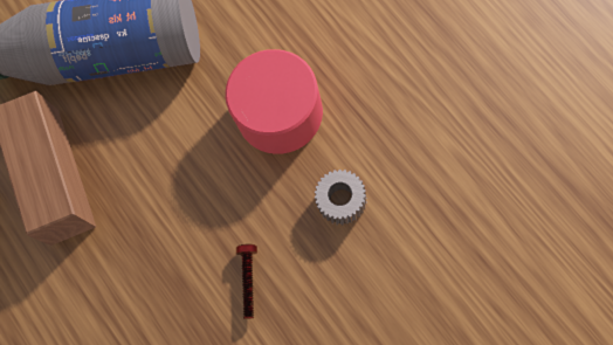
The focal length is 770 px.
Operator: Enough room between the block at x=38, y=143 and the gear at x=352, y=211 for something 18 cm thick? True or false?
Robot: False.
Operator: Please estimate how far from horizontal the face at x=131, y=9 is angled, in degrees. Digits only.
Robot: 2
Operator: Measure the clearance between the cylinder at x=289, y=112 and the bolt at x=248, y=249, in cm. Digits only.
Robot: 5
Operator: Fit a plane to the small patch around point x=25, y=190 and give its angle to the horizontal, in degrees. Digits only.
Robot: 0
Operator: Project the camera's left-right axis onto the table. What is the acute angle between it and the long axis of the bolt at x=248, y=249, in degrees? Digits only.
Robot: 87
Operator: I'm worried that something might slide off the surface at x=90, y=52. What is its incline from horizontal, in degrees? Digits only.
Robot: 48
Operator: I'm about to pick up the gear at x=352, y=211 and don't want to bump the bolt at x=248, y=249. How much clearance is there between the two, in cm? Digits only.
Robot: 4
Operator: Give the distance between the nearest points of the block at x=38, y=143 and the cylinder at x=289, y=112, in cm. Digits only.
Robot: 9
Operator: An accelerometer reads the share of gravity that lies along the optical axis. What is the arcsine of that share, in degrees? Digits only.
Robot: 73
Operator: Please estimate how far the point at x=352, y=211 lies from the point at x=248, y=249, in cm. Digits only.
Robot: 6
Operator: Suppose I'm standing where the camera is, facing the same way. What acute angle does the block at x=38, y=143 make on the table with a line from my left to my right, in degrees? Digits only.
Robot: 68
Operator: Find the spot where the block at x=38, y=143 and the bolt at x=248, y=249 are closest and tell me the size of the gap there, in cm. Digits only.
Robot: 8
